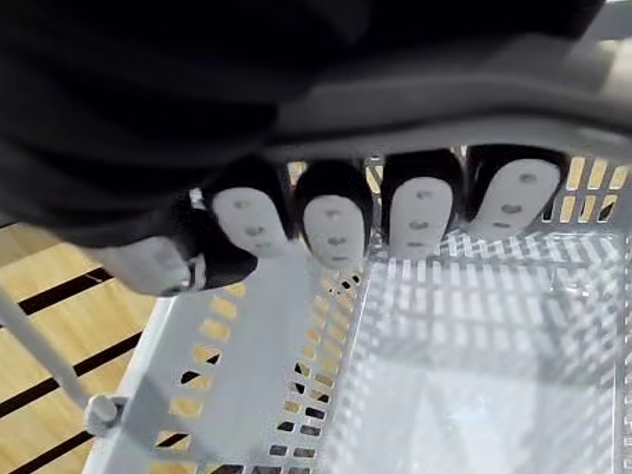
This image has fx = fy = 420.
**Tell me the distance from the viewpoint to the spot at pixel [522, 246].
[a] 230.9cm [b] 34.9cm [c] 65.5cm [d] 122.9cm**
[b]

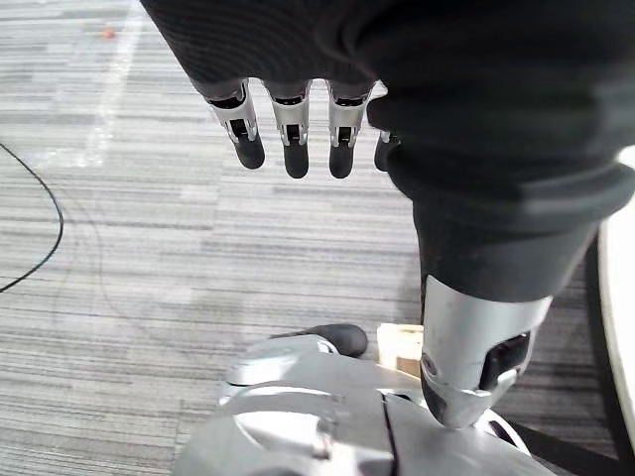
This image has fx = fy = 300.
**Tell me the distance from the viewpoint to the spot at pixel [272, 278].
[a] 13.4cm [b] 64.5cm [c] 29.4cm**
[b]

